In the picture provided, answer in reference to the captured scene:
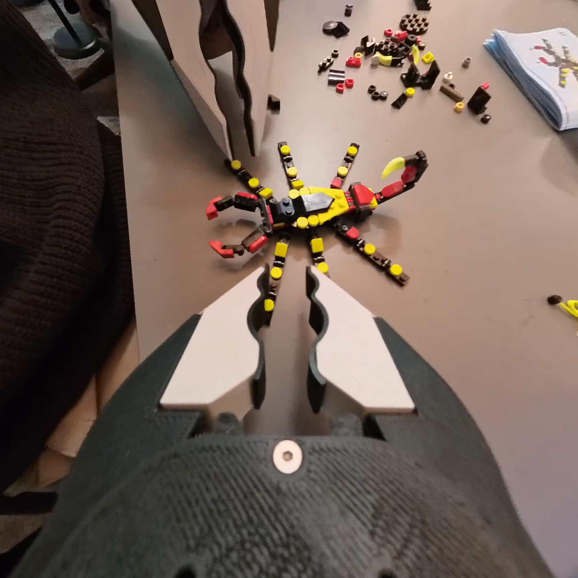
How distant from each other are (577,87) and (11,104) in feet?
1.541

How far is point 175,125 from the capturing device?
0.725ft

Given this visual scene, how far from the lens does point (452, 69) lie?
25.3cm

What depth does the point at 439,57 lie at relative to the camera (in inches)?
10.17

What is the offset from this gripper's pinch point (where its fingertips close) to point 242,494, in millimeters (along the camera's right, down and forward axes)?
(-9, 52, -108)

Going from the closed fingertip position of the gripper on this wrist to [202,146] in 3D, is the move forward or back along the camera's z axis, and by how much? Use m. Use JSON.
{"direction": "forward", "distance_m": 0.062}

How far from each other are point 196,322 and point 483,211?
0.237 metres

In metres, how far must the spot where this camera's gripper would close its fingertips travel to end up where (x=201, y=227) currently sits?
0.085

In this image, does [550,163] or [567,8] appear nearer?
[550,163]

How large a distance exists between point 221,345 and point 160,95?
0.273 metres

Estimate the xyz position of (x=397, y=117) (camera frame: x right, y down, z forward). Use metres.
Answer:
(0.103, -0.163, 0.231)

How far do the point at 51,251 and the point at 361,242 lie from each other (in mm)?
207

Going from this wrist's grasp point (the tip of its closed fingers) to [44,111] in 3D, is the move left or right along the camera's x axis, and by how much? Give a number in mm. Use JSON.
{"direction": "left", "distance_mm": 181}

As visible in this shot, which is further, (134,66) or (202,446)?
(134,66)

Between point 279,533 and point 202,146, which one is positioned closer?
point 279,533

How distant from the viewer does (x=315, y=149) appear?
8.54 inches

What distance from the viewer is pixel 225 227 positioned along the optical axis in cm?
19.1

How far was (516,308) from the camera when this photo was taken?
17.6cm

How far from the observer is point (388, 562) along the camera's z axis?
38 mm

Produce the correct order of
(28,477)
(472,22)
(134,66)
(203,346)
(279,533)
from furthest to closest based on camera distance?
(472,22), (134,66), (28,477), (203,346), (279,533)

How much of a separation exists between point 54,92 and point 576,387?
43.4 cm

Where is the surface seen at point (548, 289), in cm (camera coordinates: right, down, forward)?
(19.3, 0.1, 18.1)

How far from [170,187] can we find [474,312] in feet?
0.832

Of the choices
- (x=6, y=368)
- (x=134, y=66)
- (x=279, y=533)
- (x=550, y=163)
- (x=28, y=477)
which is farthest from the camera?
(x=134, y=66)

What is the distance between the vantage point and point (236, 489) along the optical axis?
0.045 meters

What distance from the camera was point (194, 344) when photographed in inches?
3.19

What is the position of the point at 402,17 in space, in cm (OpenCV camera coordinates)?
(13.0, -31.2, 27.8)
